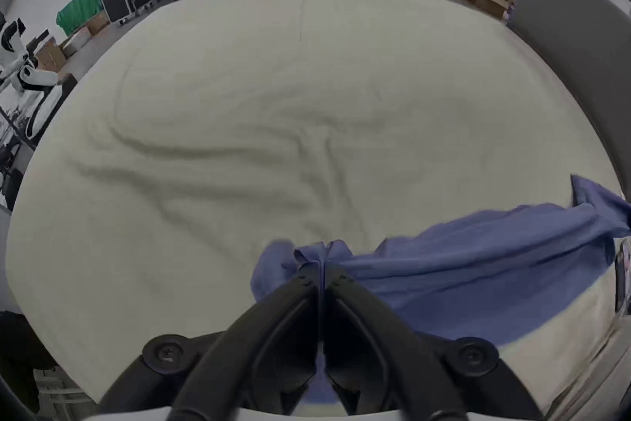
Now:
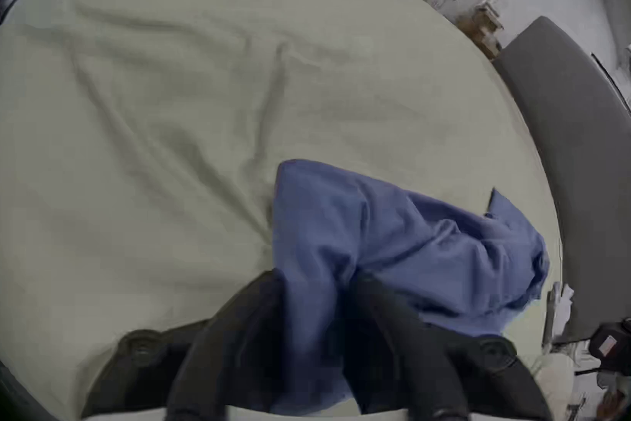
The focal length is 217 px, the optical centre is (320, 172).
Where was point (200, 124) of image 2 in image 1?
[292, 234]
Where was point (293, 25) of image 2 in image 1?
[325, 107]
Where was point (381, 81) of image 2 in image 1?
[414, 132]
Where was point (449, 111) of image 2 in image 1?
[481, 125]
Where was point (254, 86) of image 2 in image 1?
[319, 188]
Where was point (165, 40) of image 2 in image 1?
[231, 164]
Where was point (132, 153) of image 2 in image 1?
[252, 267]
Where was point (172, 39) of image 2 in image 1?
[237, 162]
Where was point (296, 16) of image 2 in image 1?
[323, 93]
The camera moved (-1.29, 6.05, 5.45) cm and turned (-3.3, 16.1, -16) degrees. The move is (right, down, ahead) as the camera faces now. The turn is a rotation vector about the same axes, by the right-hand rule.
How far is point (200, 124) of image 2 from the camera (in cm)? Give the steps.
In image 1: (292, 234)
Lens distortion: too large to triangulate
Depth ≈ 12.6 cm
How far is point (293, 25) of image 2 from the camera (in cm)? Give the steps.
In image 1: (325, 107)
Lens distortion: too large to triangulate
Depth ≈ 21.1 cm
